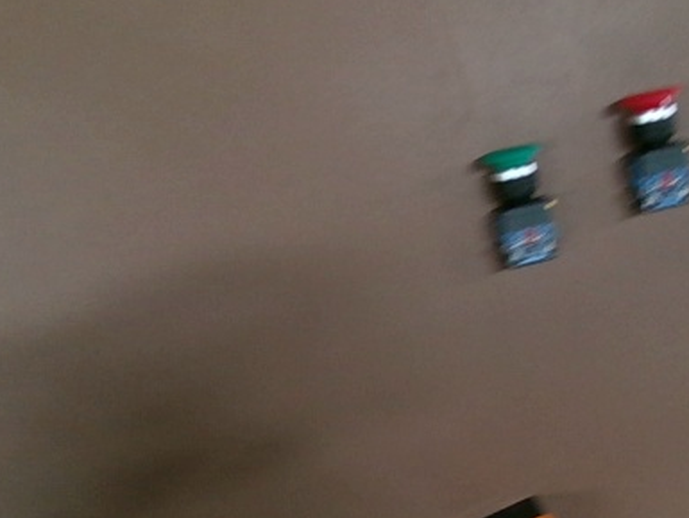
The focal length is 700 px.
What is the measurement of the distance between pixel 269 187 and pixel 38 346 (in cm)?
19.8

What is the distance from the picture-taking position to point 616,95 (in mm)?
471

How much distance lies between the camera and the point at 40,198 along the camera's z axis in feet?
1.604

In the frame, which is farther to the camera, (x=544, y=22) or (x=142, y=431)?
(x=142, y=431)

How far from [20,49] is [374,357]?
30.6cm

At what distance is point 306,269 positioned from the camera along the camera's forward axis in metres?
0.491

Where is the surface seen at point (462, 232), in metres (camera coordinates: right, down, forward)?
(0.083, -0.019, 0.485)

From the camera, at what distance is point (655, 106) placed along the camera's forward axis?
445 millimetres

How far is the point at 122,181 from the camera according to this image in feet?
1.595

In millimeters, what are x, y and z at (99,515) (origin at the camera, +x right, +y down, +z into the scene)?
(-182, 191, 517)

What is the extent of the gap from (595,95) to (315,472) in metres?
0.335

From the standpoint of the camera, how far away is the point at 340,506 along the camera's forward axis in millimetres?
513

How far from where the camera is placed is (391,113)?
1.562ft

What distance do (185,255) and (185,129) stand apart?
0.084 m

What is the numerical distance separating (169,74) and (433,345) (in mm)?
255

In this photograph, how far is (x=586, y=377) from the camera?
49.6cm

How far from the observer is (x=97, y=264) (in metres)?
0.494

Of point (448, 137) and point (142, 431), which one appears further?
point (142, 431)

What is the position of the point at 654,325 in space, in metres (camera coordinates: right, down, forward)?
(0.229, 0.048, 0.490)

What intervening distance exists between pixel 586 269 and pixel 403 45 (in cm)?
20.0
